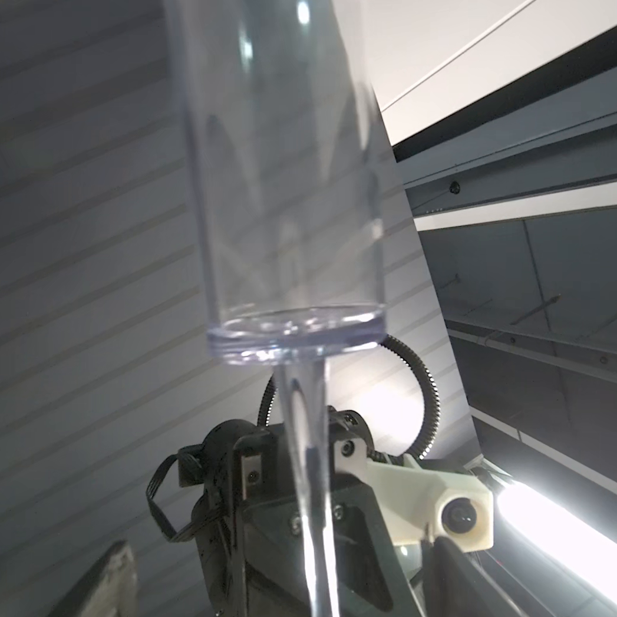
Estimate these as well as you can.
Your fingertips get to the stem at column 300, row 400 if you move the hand 0.6 cm right, 3.6 cm up and 1.1 cm forward.
